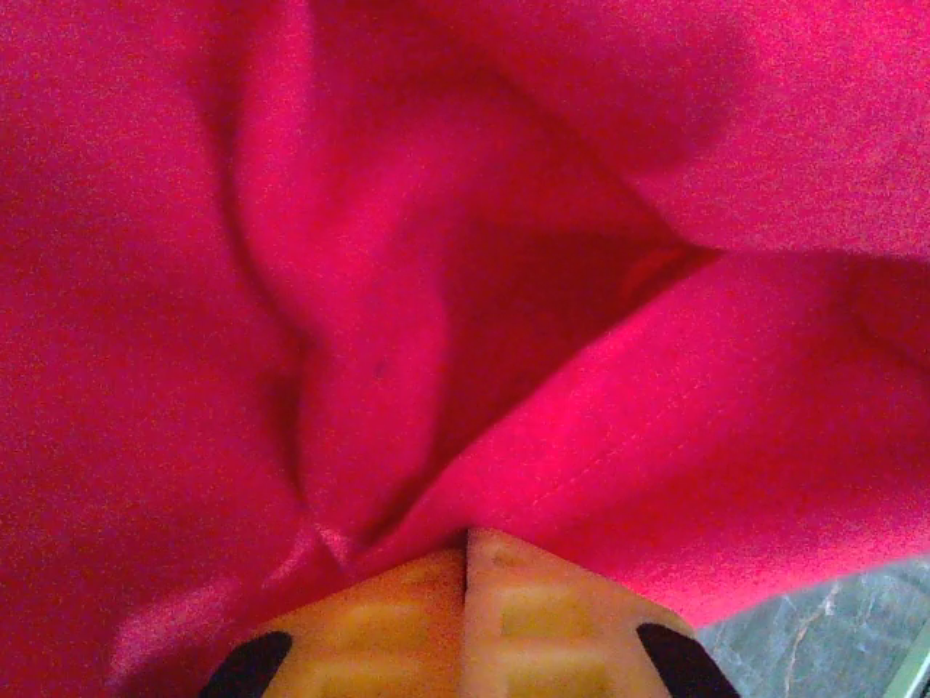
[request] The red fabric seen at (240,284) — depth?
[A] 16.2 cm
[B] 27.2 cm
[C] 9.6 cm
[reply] C
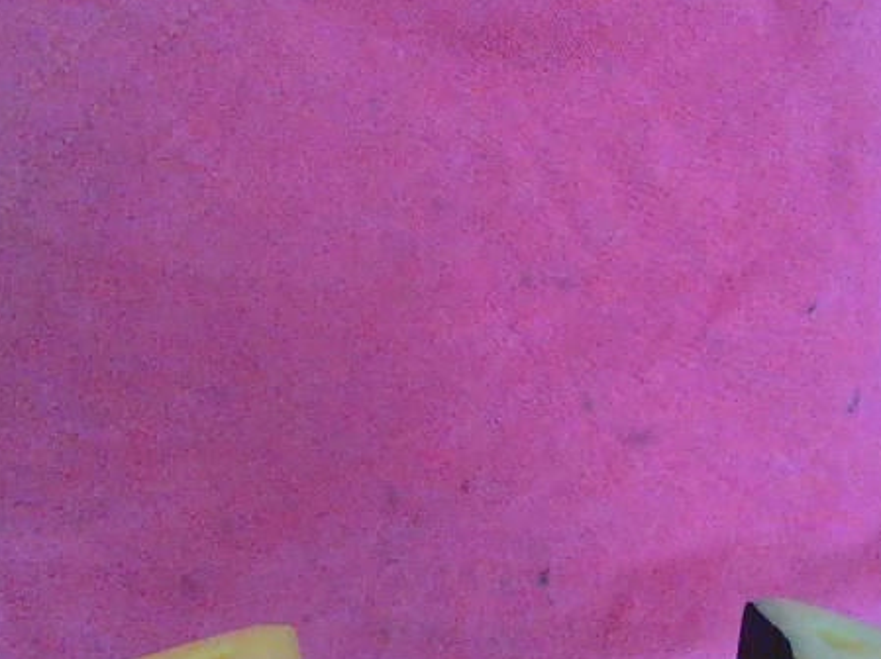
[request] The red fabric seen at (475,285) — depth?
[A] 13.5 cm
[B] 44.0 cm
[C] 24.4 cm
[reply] A
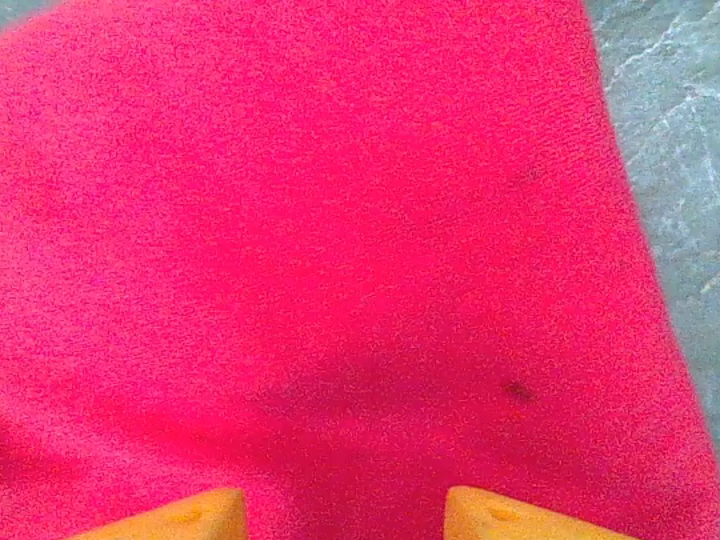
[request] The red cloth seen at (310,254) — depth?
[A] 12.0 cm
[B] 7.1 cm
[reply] A
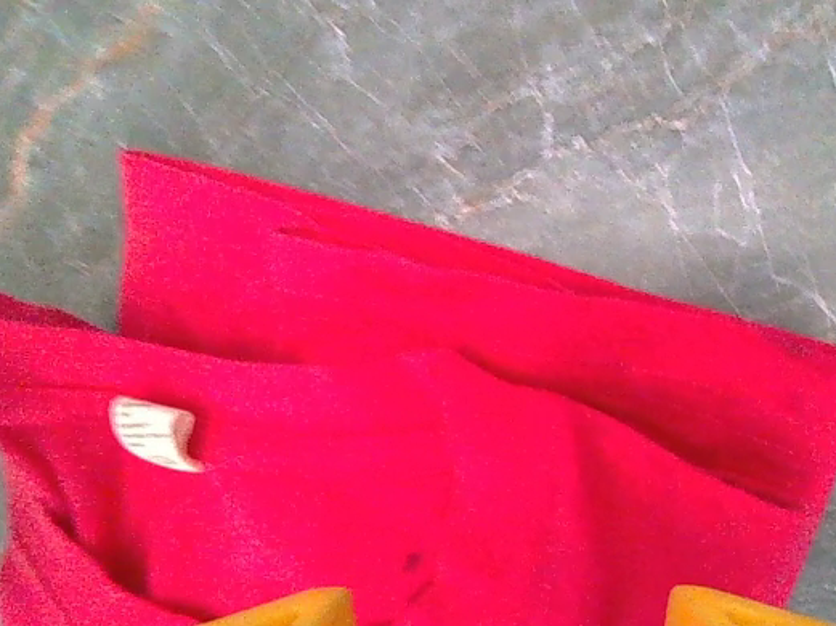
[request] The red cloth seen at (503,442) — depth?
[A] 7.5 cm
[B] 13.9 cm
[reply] B
